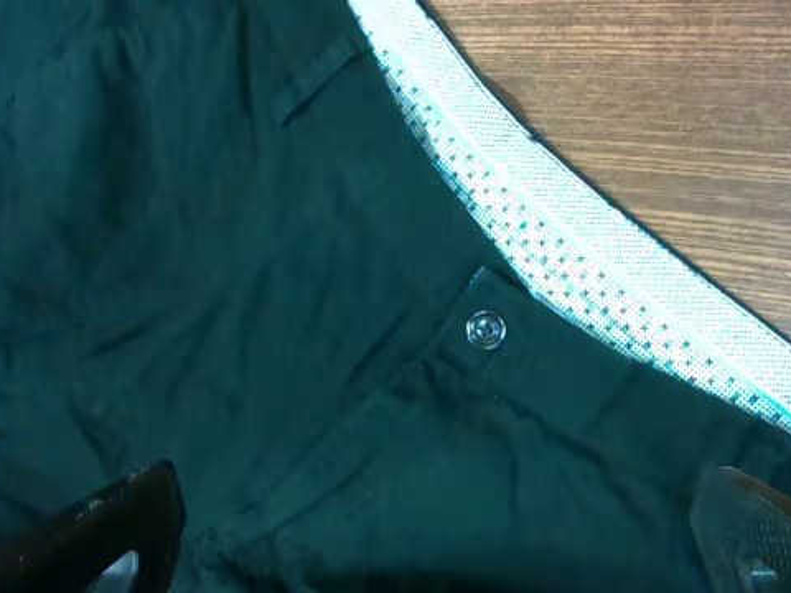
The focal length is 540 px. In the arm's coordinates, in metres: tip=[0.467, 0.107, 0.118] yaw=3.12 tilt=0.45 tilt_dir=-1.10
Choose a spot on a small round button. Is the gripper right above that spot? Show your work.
Small round button: pixel (485, 326)
Spot straight below the gripper: (519, 370)
Error right in the image ≈ -0.014 m
Error up in the image ≈ 0.018 m
Image right, in the arm's axes = (cos(yaw), sin(yaw)) = (cos(3.12), sin(3.12)) = (-1.000, 0.022)
Image up, in the arm's axes = (-sin(yaw), cos(yaw)) = (-0.022, -1.000)
Move = error right × image right + error up × image up = -0.014 × (-1.000, 0.022) + 0.018 × (-0.022, -1.000) = (0.014, -0.018) m
Goal = tip + move = (0.467, 0.107) + (0.014, -0.018) = (0.481, 0.089) m
Distance to move = √(0.014² + (-0.018)²) = 0.023 m
Lined up (within 0.02 m)? 0.023 ≥ 0.02, so no
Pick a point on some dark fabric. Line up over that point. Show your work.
Dark fabric: pixel (211, 249)
Spot straight below the gripper: (519, 370)
Error right in the image ≈ -0.145 m
Error up in the image ≈ 0.050 m
Image right, in the arm's axes = (cos(yaw), sin(yaw)) = (cos(3.12), sin(3.12)) = (-1.000, 0.022)
Image up, in the arm's axes = (-sin(yaw), cos(yaw)) = (-0.022, -1.000)
Move = error right × image right + error up × image up = -0.145 × (-1.000, 0.022) + 0.050 × (-0.022, -1.000) = (0.144, -0.053) m
Goal = tip + move = (0.467, 0.107) + (0.144, -0.053) = (0.611, 0.054) m
Distance to move = √(0.144² + (-0.053)²) = 0.153 m
Lined up before moving (within 0.02 m)? 0.153 ≥ 0.02, so no
